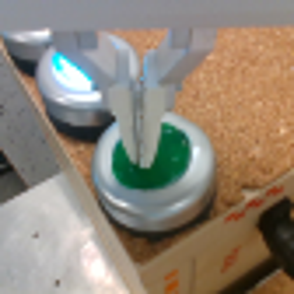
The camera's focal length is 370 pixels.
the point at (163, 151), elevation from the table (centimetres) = 3.9
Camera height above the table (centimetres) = 19.9
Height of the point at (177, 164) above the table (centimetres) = 3.9
